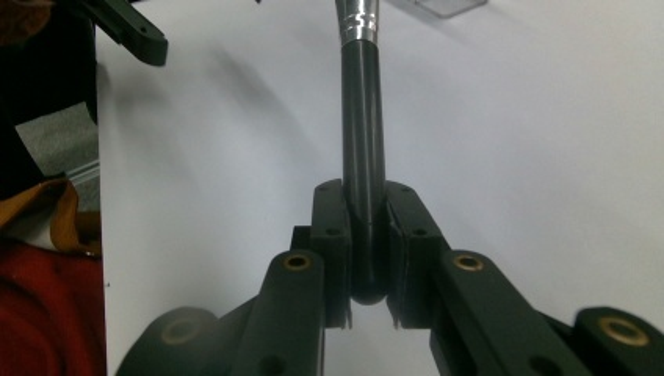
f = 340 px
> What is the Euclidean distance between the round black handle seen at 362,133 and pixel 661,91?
about 25.6 centimetres
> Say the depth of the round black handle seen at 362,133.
about 9.0 centimetres
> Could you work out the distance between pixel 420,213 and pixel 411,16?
about 30.5 centimetres
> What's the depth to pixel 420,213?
about 8.1 centimetres
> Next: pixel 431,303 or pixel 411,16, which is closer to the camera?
pixel 431,303
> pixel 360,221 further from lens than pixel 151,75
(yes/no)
no
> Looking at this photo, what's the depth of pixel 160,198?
about 21.9 centimetres
